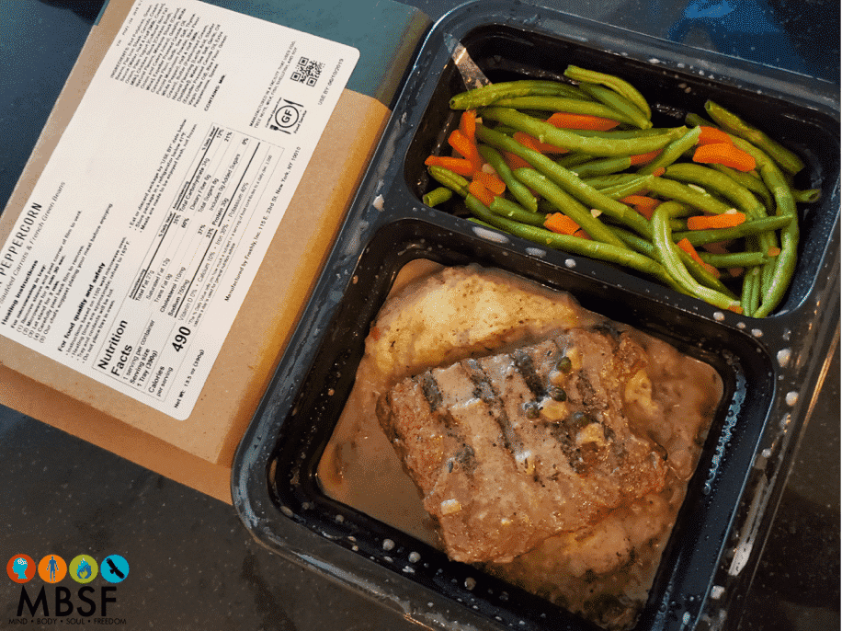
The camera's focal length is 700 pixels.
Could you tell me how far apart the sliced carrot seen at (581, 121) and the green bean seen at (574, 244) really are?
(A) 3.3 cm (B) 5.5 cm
B
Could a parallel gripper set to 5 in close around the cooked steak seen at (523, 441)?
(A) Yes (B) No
A
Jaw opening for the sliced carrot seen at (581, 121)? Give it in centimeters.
0.6 cm.
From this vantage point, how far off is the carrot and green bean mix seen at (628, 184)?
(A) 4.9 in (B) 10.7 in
B
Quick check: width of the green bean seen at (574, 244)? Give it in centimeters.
0.6 cm.
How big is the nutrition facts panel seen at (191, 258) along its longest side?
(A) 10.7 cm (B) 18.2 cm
A
